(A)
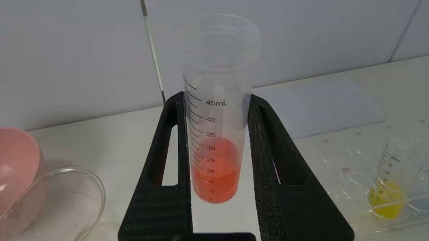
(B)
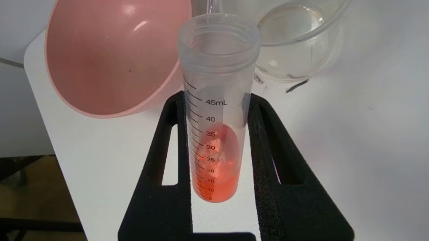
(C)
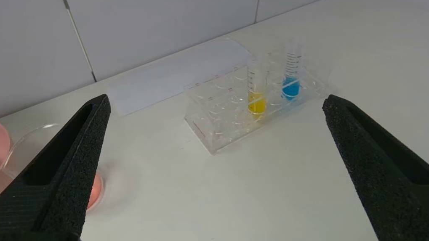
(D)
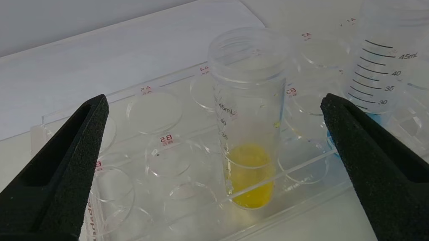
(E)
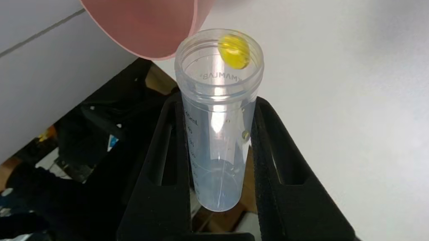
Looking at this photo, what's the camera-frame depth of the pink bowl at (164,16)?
26.2 centimeters
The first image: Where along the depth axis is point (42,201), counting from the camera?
30.6 centimeters
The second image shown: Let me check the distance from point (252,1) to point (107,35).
15.6 centimeters
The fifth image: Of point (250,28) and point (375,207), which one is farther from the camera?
point (375,207)
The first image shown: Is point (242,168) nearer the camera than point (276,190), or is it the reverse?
point (276,190)
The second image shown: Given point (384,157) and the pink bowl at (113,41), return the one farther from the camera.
the pink bowl at (113,41)
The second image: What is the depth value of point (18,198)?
138.2 centimeters
